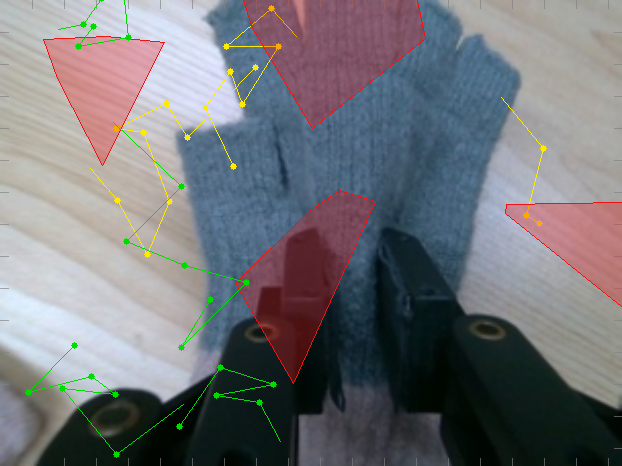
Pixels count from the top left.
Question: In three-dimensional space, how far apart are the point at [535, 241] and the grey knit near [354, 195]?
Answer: ~0.088 m

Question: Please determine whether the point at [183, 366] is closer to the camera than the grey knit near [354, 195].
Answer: no

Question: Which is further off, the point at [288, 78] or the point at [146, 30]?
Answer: the point at [146, 30]

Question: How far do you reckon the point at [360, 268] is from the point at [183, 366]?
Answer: ~0.083 m

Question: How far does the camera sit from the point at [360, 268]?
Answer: ~0.104 m

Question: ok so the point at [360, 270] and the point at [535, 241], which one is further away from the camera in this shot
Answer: the point at [535, 241]

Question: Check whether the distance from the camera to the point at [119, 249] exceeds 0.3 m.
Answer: no

